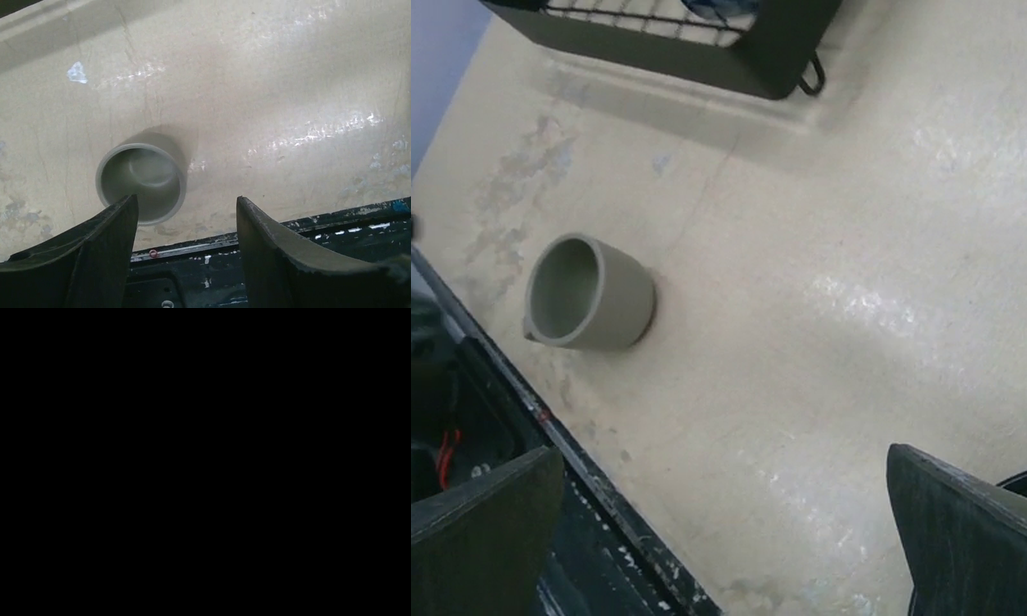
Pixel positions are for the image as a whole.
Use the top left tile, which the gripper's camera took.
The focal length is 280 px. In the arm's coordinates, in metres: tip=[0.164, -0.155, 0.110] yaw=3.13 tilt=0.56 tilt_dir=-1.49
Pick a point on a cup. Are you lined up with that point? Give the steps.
Cup: pixel (141, 183)
Going straight down, the gripper lands at: (197, 150)
Error right in the image ≈ -0.051 m
Error up in the image ≈ -0.031 m
Image right, in the arm's axes = (cos(yaw), sin(yaw)) = (cos(3.13), sin(3.13)) = (-1.000, 0.012)
Image up, in the arm's axes = (-sin(yaw), cos(yaw)) = (-0.012, -1.000)
Move = error right · image right + error up · image up = -0.051 · (-1.000, 0.012) + (-0.031) · (-0.012, -1.000) = (0.051, 0.030) m
Target = tip + move = (0.164, -0.155) + (0.051, 0.030) = (0.215, -0.125) m
Distance to move = √(0.051² + 0.030²) = 0.059 m
Lined up (within 0.02 m)? 0.059 ≥ 0.02, so no
